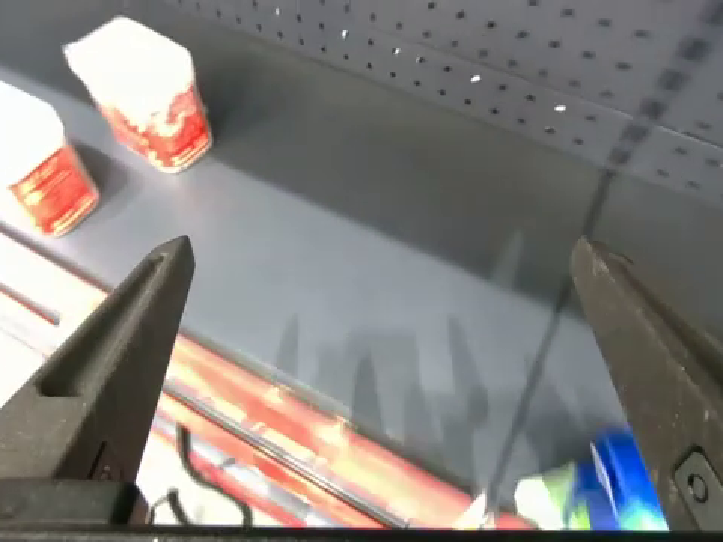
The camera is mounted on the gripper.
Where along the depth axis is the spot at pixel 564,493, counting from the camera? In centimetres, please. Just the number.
27.8
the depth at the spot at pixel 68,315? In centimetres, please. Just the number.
34.4
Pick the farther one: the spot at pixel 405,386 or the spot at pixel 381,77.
spot at pixel 381,77
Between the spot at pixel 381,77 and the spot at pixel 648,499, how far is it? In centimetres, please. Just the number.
38.0
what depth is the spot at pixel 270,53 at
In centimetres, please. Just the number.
48.0
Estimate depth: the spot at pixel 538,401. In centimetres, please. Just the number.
31.4
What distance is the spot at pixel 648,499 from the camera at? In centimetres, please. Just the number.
19.4
